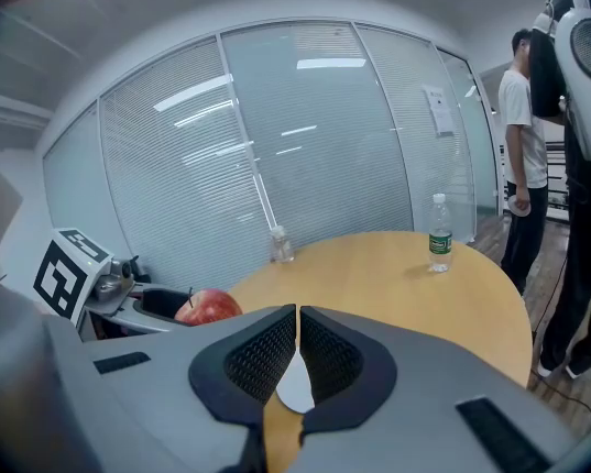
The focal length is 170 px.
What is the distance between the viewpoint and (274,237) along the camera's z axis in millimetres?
787

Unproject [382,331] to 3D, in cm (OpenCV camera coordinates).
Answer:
(4.3, 4.9, 7.3)

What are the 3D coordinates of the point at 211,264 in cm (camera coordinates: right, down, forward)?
(-54.6, 18.9, 102.4)

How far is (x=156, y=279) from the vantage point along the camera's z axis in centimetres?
98.2

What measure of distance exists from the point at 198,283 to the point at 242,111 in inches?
45.31

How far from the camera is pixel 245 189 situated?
3.118ft

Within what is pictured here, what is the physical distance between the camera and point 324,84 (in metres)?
0.85

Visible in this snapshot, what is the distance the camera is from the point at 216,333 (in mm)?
69

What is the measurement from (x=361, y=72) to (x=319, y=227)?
1.24 meters

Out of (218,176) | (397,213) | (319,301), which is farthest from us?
(397,213)

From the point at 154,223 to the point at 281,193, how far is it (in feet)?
2.81

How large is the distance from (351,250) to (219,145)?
0.94 meters

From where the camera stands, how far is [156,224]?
90.2 centimetres

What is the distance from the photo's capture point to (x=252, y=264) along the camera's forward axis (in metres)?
1.07

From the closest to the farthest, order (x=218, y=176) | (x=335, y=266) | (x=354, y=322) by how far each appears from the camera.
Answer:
(x=354, y=322)
(x=335, y=266)
(x=218, y=176)

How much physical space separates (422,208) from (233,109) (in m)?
1.61

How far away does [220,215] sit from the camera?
0.96 m

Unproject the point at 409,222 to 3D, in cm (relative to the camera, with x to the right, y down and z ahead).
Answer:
(94.2, -10.0, 120.1)

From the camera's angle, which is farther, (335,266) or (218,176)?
(218,176)

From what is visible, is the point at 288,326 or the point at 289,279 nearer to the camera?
the point at 288,326

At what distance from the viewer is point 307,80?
2.726 ft

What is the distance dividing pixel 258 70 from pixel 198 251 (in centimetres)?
124.3
